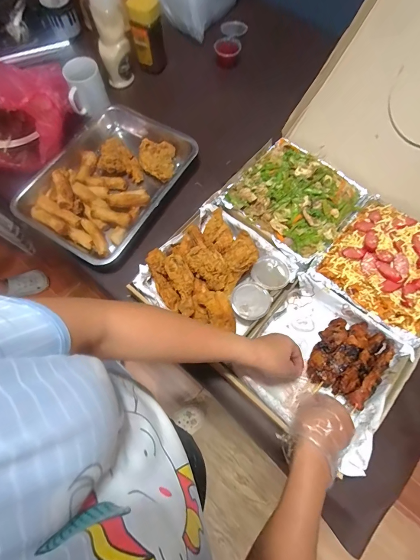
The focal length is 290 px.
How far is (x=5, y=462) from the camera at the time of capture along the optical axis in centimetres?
15.2

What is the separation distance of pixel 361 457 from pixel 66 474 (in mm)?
420

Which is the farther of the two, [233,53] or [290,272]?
[233,53]

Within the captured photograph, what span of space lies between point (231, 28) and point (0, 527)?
41.15 inches

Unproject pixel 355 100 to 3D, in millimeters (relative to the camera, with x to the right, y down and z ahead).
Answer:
(310, -383, 636)

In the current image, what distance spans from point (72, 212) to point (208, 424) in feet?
3.216

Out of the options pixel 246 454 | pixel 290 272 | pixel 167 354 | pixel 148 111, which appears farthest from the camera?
pixel 246 454

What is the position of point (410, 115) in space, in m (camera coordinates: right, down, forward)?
(0.414, -0.338, 0.614)

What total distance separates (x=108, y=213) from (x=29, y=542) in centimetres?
52.4

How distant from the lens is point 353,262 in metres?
0.519

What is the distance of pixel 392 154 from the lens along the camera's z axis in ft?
2.107

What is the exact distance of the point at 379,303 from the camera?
0.503m

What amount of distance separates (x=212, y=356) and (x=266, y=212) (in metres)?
0.317

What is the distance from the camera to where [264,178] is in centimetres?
57.9

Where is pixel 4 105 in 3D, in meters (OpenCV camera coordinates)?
(-0.402, -0.340, 0.577)

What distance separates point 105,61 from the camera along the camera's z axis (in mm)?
721

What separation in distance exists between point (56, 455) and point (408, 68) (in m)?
0.844

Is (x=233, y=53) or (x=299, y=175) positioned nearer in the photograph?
(x=299, y=175)

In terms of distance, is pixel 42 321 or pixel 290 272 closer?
pixel 42 321

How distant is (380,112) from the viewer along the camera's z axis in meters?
0.631

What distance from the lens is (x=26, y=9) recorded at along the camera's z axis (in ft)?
2.498

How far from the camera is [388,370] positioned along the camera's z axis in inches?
19.29

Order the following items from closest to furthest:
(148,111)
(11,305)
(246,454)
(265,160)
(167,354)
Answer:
(11,305)
(167,354)
(265,160)
(148,111)
(246,454)
